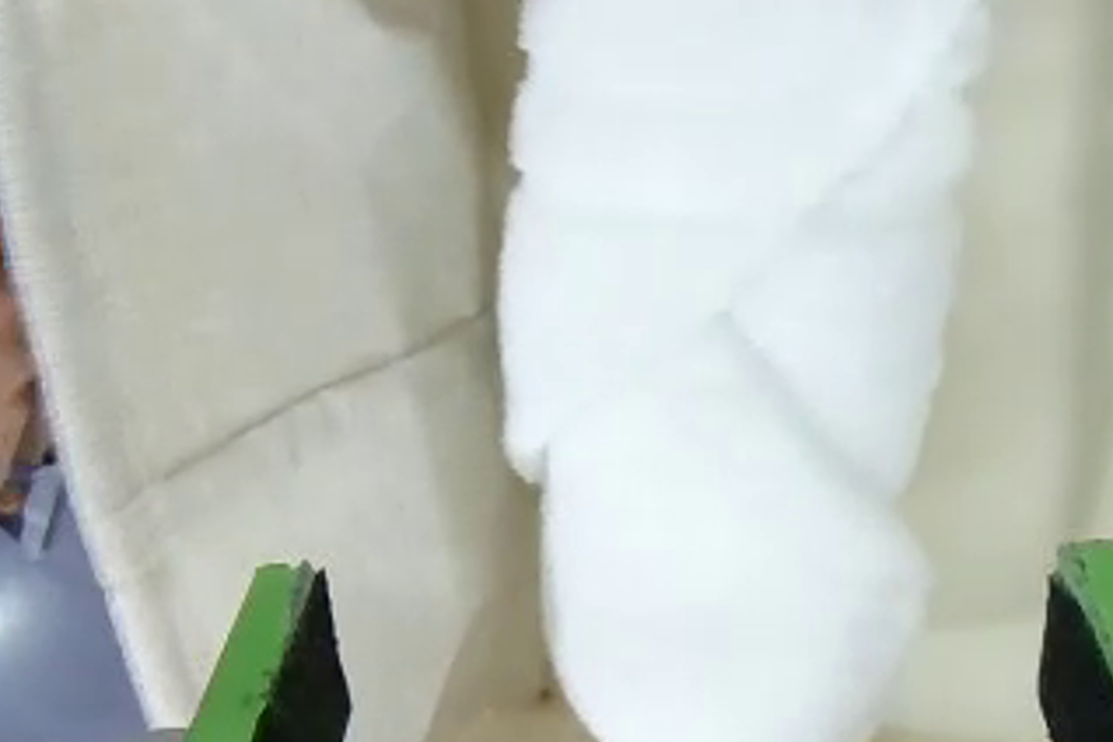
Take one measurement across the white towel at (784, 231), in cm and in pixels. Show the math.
True size ≈ 8.0 cm
Endpoints: (504, 214), (962, 242)
Size in the image = √((962 − 504)² + (242 − 214)²) = 459 px
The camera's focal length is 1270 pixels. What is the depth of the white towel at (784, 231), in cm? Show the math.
Depth = focal length × true size / size in the image = 1270 × 8.0 / 459 = 22.1 cm
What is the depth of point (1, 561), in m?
1.65
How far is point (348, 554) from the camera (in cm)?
24.4
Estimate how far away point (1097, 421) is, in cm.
26.6
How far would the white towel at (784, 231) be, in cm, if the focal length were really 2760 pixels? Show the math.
Depth = focal length × true size / size in the image = 2760 × 8.0 / 459 = 48.1 cm
